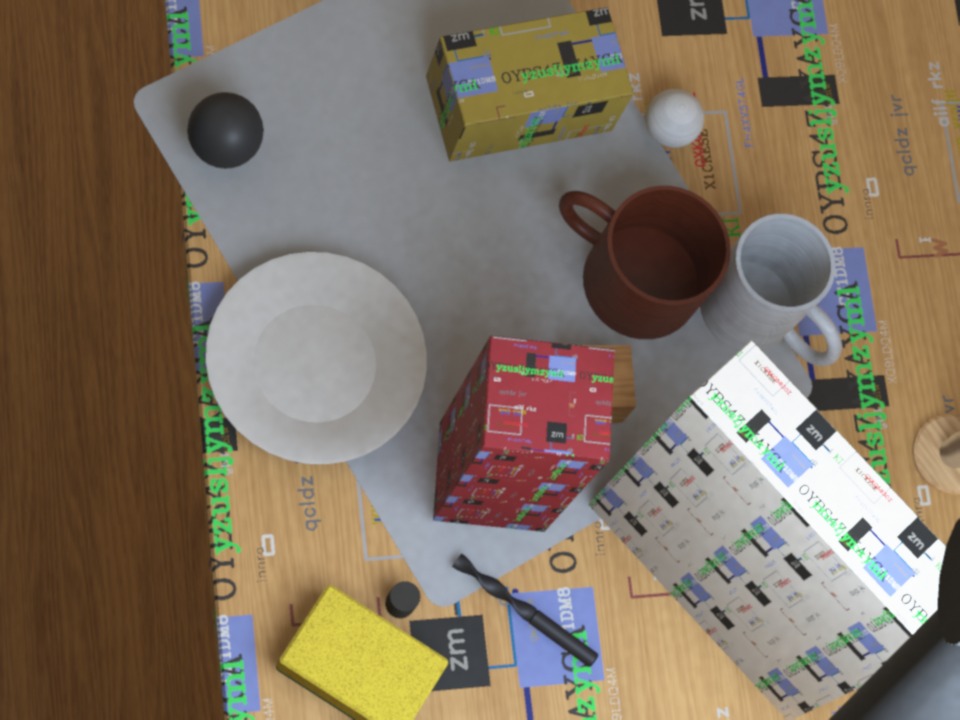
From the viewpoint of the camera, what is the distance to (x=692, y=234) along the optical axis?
1.633 metres

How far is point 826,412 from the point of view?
64.82 inches

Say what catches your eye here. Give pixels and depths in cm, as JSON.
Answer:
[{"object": "box", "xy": [528, 83], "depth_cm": 160.3}, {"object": "plate", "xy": [316, 358], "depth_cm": 159.0}]

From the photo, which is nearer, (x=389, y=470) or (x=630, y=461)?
(x=630, y=461)

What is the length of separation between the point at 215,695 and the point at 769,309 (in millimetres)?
960

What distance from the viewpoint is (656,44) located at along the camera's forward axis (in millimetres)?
1706

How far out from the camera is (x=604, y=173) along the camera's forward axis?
5.477 feet

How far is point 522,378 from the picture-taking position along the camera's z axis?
140.2 cm

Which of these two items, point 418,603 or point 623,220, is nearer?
point 418,603

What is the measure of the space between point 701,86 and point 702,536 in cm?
38.7

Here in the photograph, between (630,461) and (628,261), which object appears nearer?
(630,461)

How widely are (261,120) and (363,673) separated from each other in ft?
1.256

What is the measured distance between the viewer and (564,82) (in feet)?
5.273

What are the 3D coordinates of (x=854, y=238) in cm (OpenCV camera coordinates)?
(26.9, -8.7, 168.8)

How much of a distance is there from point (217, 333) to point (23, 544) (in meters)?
0.839

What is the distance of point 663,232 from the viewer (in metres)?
1.659

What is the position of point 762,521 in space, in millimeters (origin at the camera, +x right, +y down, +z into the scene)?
(166, 95, 1378)

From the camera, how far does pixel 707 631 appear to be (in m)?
1.581
